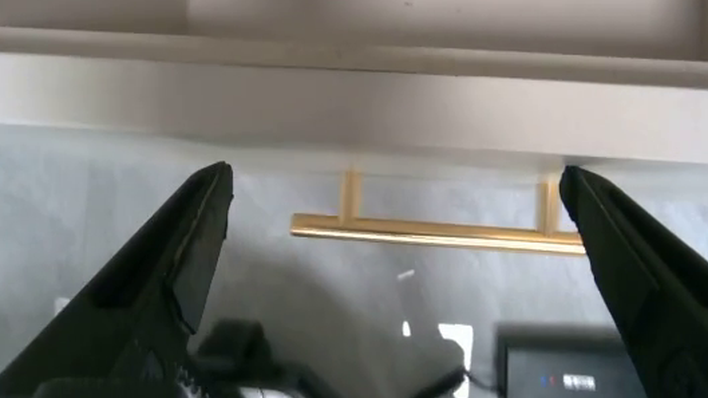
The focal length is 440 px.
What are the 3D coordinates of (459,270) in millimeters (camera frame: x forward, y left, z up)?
(643, -156, -104)

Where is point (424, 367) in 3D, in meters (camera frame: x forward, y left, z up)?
(0.662, -0.107, -0.254)

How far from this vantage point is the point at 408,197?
66.0 cm

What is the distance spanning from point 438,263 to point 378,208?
0.405 ft

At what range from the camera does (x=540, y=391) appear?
641mm

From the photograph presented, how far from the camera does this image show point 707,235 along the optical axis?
65.3cm

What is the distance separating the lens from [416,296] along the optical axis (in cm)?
65.0

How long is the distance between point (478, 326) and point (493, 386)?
3.96 inches

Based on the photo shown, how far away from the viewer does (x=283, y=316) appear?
0.665 m

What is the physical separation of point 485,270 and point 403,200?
0.517 ft

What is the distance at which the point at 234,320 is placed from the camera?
65.4 centimetres

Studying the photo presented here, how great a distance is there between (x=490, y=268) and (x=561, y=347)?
150 mm

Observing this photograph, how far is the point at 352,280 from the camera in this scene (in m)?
0.661

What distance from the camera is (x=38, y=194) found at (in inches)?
27.98

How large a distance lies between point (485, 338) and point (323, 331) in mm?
240

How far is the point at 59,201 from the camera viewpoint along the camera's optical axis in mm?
708

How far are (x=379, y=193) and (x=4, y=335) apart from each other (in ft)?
2.105

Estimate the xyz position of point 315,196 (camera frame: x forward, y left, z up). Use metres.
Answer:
(0.690, 0.061, 0.005)
